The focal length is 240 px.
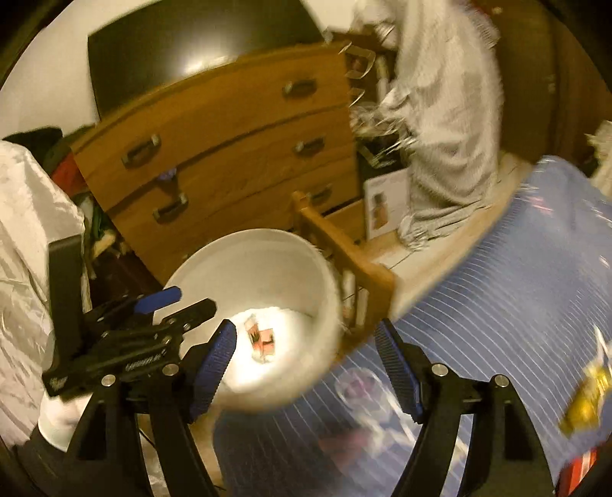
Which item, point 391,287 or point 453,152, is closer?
point 391,287

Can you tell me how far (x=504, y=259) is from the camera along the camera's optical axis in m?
0.266

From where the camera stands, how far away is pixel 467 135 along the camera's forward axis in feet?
2.678

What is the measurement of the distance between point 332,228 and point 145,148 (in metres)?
0.458

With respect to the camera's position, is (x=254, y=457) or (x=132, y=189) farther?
(x=132, y=189)

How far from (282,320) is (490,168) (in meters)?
1.390

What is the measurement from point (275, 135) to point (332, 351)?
549 mm

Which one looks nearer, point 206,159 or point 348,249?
point 348,249

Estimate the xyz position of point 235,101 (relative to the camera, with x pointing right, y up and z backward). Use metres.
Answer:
(-0.166, 0.381, -0.446)

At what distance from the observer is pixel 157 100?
34.5cm

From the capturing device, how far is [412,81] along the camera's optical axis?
28.28 inches

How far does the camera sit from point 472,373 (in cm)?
18.5

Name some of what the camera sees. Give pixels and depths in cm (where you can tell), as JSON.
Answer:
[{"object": "yellow wrapper", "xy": [585, 398]}, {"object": "cup", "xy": [262, 338], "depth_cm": 40.6}, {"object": "blue gridded bedcover", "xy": [497, 286], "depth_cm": 24.3}]

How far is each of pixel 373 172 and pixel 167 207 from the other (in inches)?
26.90

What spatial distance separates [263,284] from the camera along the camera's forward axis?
411 millimetres

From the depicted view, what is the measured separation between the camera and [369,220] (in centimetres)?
92.0

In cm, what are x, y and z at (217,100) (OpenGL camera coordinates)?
(-20.2, 37.5, -42.3)

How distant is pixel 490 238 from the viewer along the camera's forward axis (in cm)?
29.8
